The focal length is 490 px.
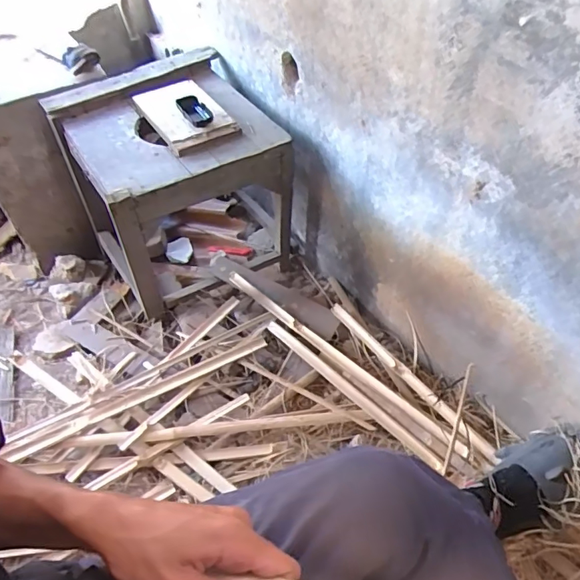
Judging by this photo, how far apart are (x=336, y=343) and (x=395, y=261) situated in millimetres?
256

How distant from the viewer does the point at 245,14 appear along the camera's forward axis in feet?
3.78

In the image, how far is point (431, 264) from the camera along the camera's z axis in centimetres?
99.2

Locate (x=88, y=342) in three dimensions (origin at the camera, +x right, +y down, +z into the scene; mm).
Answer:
(-496, 129, 1210)

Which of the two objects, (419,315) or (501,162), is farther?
(419,315)

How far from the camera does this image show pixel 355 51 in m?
0.88

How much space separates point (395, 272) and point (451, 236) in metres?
0.22

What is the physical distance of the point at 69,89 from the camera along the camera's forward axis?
3.785ft

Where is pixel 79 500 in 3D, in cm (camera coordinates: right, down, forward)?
(-15.6, 15.5, 36.3)

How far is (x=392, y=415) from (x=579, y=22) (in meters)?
0.77

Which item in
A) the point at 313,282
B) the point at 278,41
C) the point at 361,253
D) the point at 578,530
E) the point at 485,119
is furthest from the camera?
the point at 313,282

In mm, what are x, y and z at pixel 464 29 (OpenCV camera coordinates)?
(245, -364, 688)

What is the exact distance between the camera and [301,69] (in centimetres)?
105.1

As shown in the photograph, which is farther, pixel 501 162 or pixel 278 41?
pixel 278 41

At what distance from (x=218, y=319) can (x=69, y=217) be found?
493 mm

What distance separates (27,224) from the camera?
1.32 meters

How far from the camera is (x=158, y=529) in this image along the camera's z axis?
332 mm

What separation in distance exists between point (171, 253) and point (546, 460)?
1.06 metres

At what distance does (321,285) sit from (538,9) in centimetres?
87.6

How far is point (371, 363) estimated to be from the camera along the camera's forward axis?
117.4 cm

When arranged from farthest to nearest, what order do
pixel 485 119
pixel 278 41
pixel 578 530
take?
pixel 278 41, pixel 578 530, pixel 485 119

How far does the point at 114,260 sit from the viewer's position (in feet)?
4.45

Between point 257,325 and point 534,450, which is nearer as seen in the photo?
point 534,450
